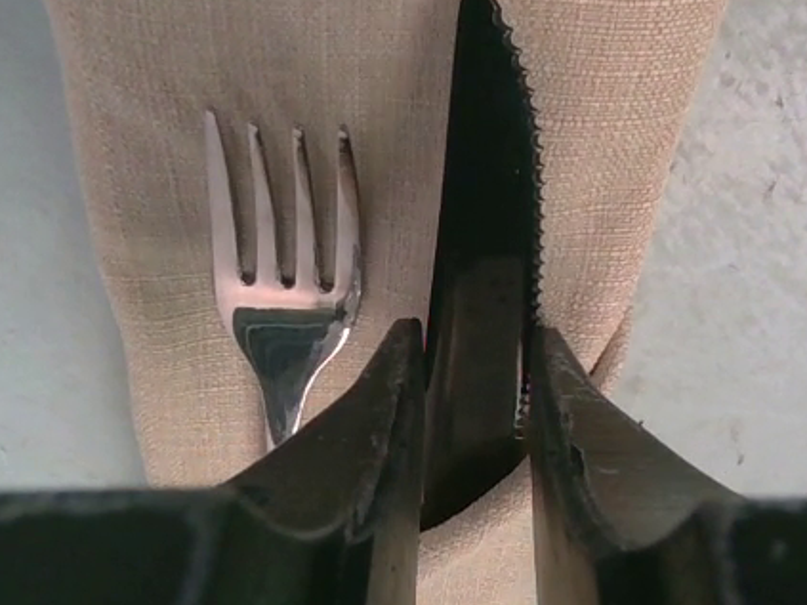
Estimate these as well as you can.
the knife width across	17 millimeters.
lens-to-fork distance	150 millimeters.
